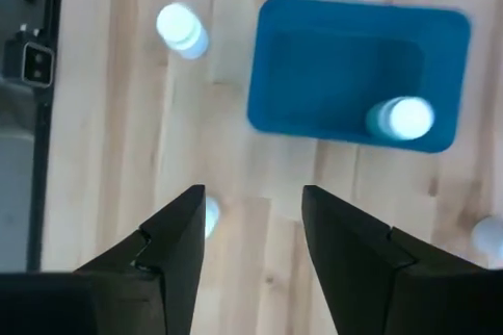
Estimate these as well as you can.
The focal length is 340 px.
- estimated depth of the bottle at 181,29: 13 in
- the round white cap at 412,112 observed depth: 12 in
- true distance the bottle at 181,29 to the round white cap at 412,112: 9 in
